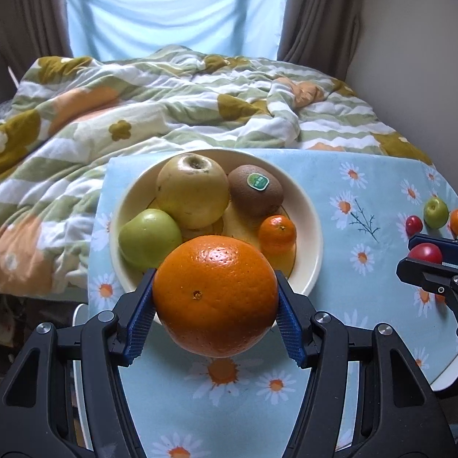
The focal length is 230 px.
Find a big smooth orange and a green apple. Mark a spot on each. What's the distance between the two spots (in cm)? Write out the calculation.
Big smooth orange: pixel (215, 286), depth ≈ 8.2 cm
Green apple: pixel (150, 235), depth ≈ 16.8 cm
Offset in the image plane ≈ 5.1 cm
Depth offset = 16.8 - 8.2 = 8.6 cm
Distance = √(offset in the image plane² + depth offset²) = √(5.1² + 8.6²) = 10.0 cm
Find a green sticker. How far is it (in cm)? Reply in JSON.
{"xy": [256, 181], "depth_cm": 21.8}
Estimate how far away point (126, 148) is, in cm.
56.5
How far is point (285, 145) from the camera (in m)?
0.55
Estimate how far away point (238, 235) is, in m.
0.23
